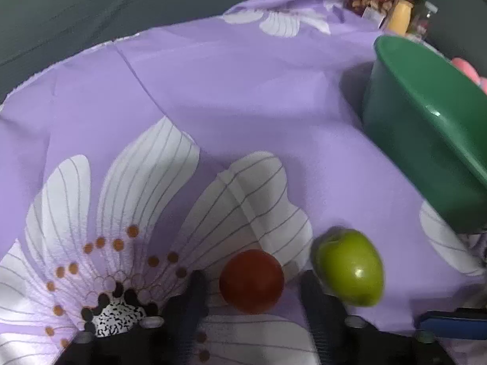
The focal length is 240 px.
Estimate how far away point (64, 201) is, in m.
0.116
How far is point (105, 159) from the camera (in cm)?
13.7
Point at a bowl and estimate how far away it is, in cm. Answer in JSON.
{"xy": [446, 147], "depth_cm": 10.1}
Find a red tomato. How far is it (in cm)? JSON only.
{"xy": [252, 286], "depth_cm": 10.5}
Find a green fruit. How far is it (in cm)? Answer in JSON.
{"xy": [351, 265], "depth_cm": 10.9}
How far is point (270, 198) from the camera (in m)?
0.129
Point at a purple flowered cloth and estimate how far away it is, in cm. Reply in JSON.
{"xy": [216, 99], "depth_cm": 18.8}
